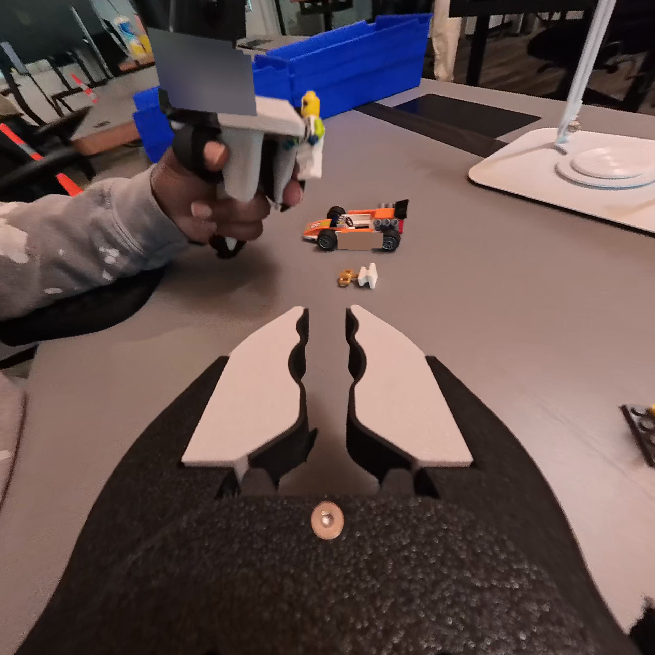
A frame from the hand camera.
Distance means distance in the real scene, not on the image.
Query: What is the Euclidean distance between point (x=92, y=117) and point (x=314, y=162)?
Result: 94.9 centimetres.
Query: What is the Euclidean distance between point (x=73, y=452) and point (x=326, y=73)?
Result: 66.6 centimetres.
Query: What is the Euclidean distance between point (x=90, y=54) and point (x=232, y=175)?
Result: 704.5 centimetres.
Query: Who's farther from the camera here, point (x=314, y=162) or point (x=326, y=73)?
Result: Point (x=326, y=73).
Query: Compute the depth of point (x=92, y=117) in camera coordinates.
Result: 71.8 centimetres.
Query: How far from the camera would you say point (x=90, y=54) is?
Result: 438.6 centimetres.
Query: Distance of point (x=73, y=452) from the lens?
Result: 19.9 centimetres.
Query: How far from the camera would you say point (x=244, y=331) is?
Result: 24.2 centimetres.
